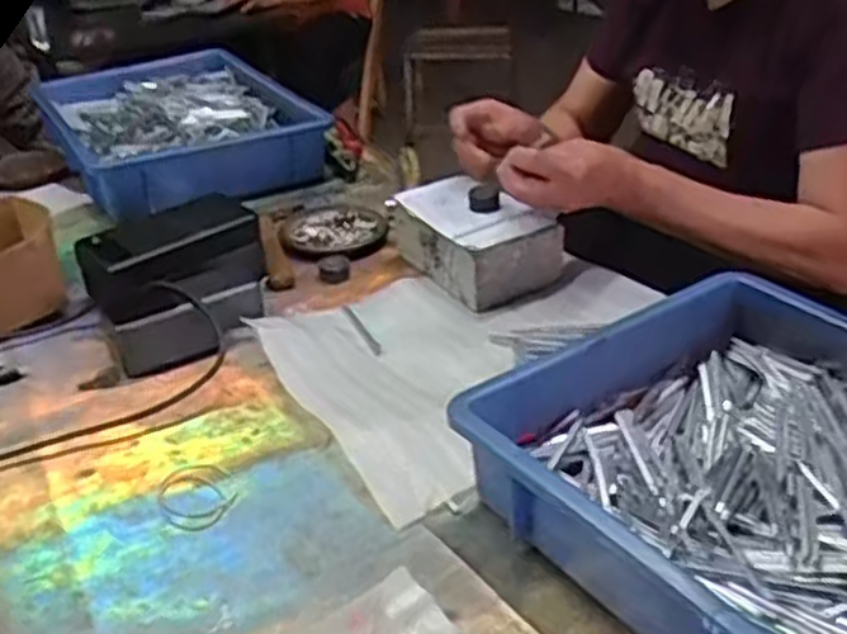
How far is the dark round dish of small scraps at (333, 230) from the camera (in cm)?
97.4
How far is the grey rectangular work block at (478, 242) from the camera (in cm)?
87.5
